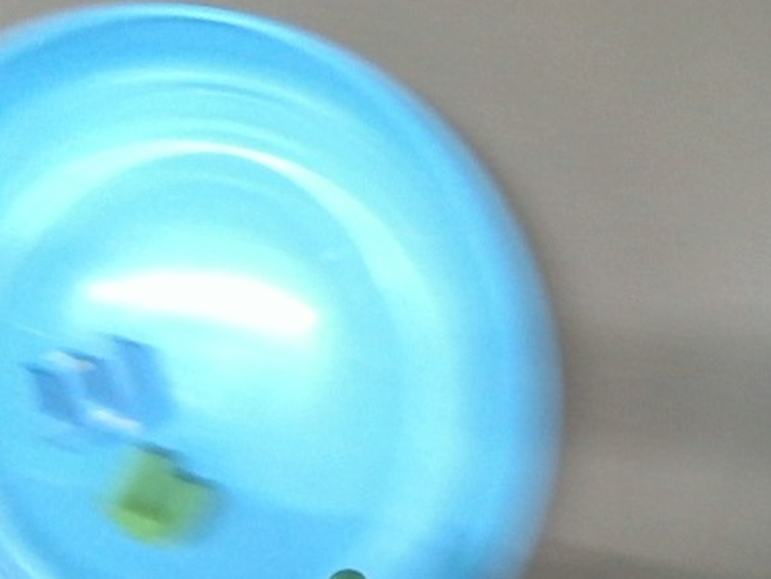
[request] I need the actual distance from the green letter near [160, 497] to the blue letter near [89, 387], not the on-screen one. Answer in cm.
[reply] Around 3.8 cm.
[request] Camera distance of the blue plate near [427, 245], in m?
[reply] Around 0.205 m.
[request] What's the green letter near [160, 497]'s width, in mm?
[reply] Around 27 mm.
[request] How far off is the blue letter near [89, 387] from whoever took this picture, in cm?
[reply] Around 22.5 cm.
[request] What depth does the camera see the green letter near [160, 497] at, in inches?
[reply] Around 8.8 in.
